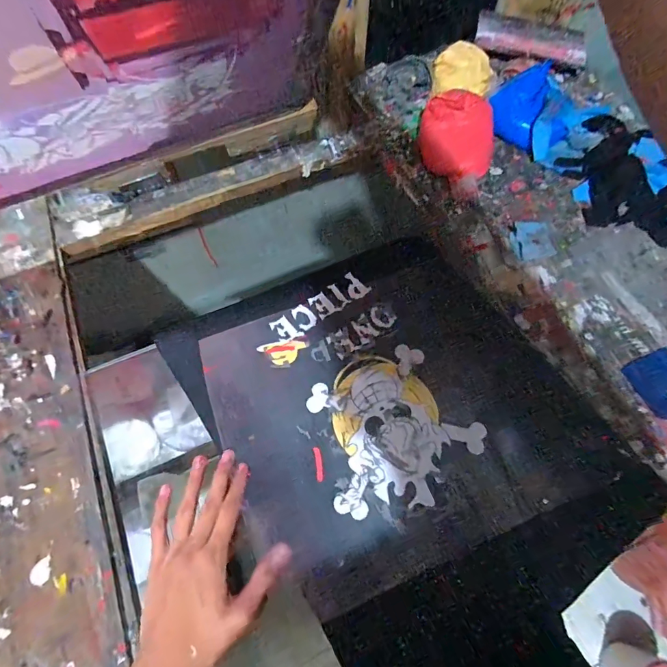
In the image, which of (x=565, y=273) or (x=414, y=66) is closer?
(x=565, y=273)

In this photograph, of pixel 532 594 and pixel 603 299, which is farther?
pixel 603 299

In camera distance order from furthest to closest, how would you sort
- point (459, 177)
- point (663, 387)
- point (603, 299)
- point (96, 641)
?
point (459, 177) > point (603, 299) > point (663, 387) > point (96, 641)

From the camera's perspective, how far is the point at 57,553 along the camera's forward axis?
391 millimetres

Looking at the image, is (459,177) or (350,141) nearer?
(459,177)

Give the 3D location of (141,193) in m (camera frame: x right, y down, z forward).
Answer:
(-0.273, -0.201, 0.560)

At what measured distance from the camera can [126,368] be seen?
102.9 cm

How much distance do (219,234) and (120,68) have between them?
0.563m

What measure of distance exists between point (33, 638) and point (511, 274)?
2.092 feet

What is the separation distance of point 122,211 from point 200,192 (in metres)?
0.114

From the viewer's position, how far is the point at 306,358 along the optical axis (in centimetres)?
46.8

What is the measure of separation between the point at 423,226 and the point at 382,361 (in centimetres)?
21.4

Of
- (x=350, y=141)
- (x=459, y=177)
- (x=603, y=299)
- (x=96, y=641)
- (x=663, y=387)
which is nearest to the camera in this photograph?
(x=96, y=641)

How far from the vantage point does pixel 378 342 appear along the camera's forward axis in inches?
18.82

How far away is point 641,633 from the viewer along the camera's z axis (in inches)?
31.58

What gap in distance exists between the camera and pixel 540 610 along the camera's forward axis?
1.279 feet

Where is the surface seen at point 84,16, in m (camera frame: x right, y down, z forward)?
(-0.155, -0.198, 0.242)

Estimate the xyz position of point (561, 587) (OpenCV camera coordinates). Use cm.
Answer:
(22.3, 24.8, 39.4)

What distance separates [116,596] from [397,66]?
2.638 feet

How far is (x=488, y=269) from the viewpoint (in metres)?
0.525

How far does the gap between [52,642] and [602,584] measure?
988 millimetres

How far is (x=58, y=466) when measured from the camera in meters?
0.419

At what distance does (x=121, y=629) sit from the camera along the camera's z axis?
1.206 feet
